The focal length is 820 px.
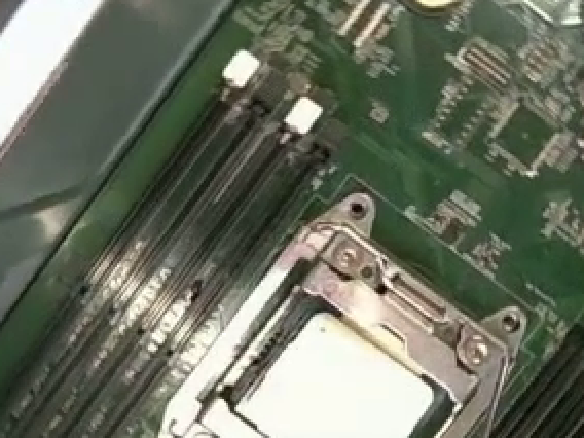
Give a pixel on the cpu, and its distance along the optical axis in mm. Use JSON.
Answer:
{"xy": [344, 389], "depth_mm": 237}

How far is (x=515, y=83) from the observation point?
23.5cm

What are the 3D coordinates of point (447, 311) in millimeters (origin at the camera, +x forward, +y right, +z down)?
(237, 45, 27)

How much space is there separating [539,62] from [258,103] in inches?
3.25

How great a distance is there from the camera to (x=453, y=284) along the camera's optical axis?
0.242m

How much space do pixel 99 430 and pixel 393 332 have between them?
92 millimetres

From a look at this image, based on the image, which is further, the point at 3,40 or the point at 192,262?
the point at 192,262

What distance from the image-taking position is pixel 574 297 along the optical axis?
243mm

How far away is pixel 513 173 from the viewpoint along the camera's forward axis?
0.781 ft

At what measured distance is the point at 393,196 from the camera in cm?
23.9

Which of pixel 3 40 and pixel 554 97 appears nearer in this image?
pixel 3 40

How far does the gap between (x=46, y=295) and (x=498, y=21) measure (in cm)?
15.4

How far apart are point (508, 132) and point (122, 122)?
110mm

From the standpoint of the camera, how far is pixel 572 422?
24.3 cm

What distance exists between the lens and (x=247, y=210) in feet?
0.777

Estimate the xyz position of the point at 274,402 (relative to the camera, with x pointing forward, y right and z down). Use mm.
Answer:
(238, -5, 53)

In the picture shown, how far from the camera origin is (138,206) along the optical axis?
236 mm
